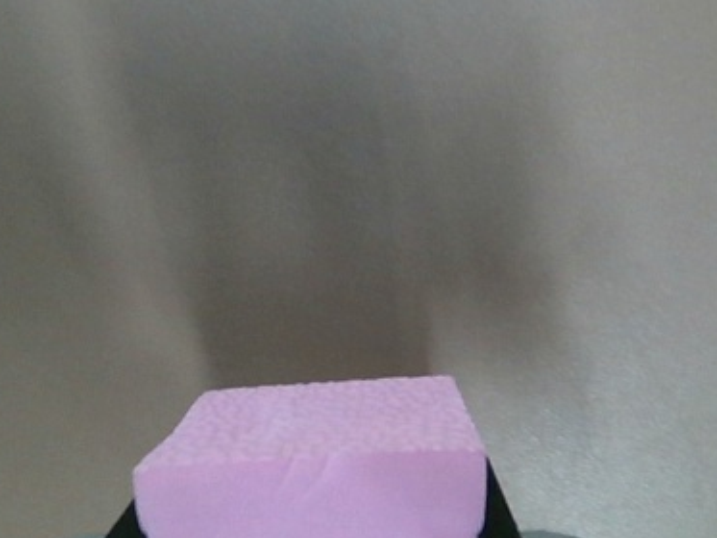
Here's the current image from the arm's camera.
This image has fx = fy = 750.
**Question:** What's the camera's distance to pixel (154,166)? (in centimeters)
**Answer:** 23.0 cm, roughly.

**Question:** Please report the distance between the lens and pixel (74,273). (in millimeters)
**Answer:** 234 mm or so.

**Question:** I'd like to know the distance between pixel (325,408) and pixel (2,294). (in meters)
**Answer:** About 0.135 m, straight-line.

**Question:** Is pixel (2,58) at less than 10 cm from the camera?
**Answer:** No

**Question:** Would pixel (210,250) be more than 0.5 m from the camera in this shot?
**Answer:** No

